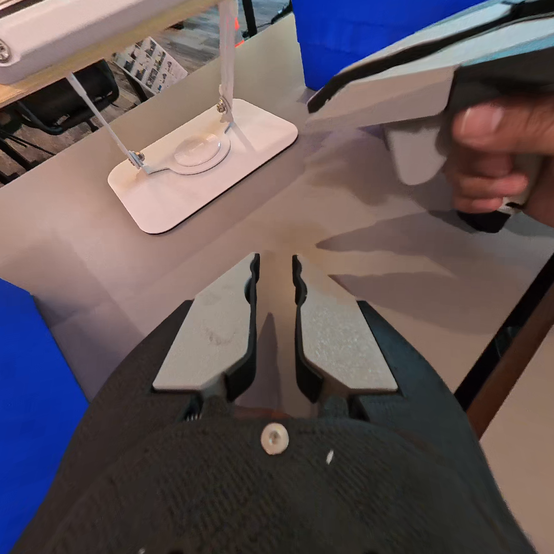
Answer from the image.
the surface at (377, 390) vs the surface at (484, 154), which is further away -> surface at (484, 154)
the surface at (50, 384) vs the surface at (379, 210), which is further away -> surface at (379, 210)
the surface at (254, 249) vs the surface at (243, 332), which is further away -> surface at (254, 249)
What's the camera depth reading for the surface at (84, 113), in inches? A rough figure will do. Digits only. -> 52
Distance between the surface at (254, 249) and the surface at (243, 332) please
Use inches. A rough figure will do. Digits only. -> 6
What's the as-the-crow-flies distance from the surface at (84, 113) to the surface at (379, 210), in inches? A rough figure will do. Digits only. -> 73
